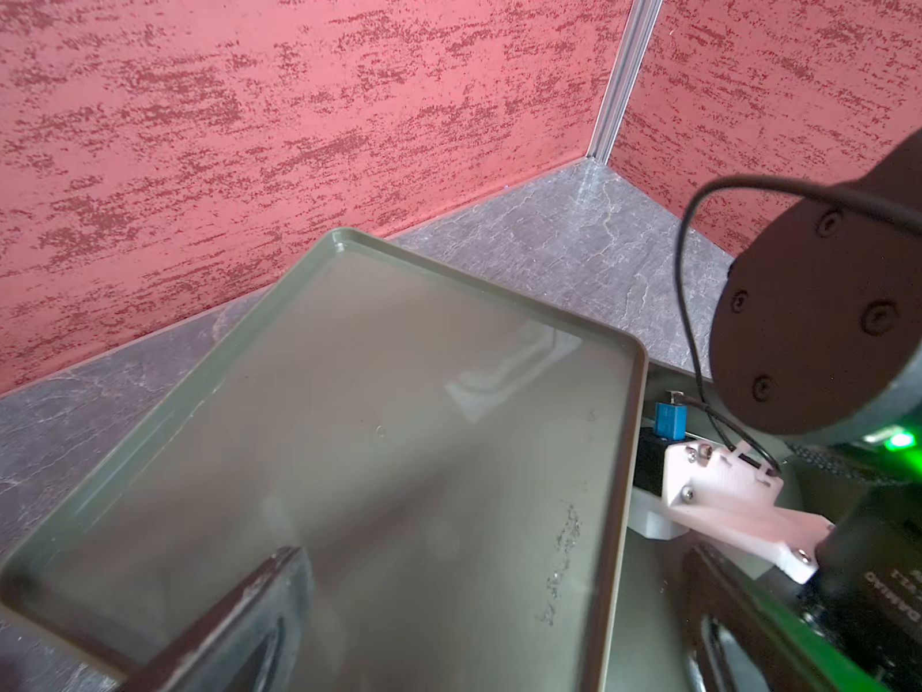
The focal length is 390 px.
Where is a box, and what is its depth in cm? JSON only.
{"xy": [365, 390], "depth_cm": 18.7}
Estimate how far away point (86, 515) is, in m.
0.141
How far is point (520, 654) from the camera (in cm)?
13.7
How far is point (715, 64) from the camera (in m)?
0.597
